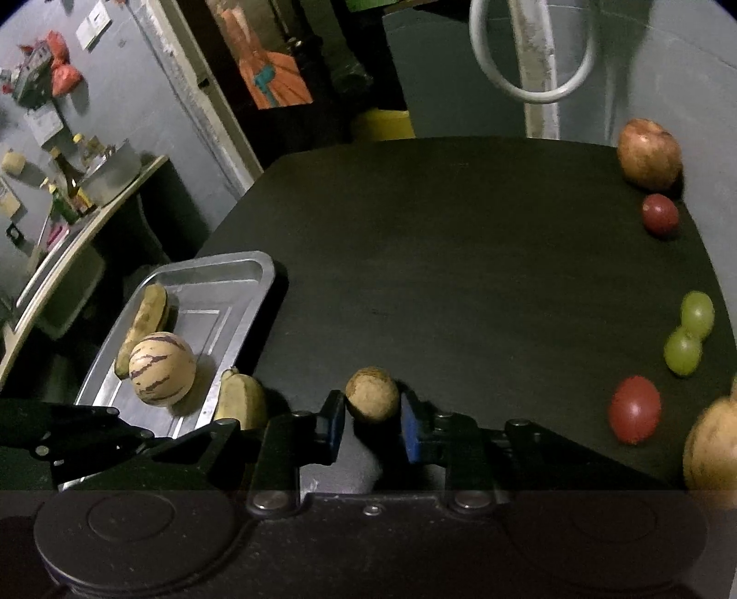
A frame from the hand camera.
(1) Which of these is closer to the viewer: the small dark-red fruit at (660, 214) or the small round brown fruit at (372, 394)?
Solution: the small round brown fruit
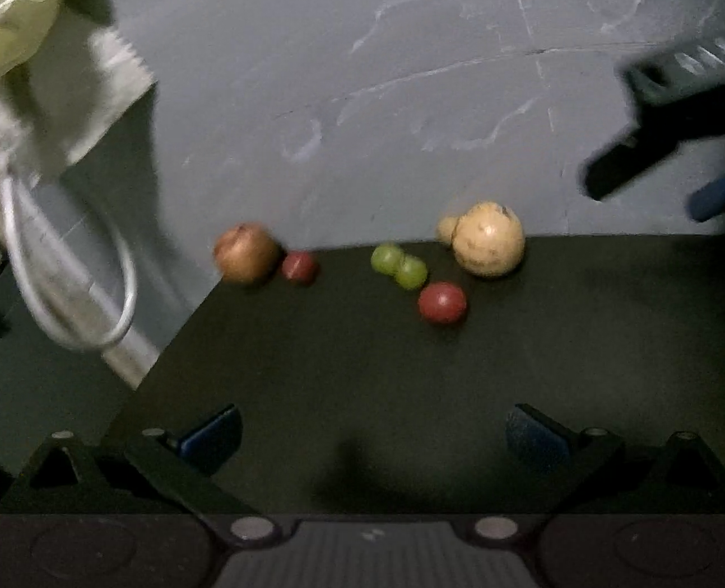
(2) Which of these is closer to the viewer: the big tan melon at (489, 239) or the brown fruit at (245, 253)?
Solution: the big tan melon
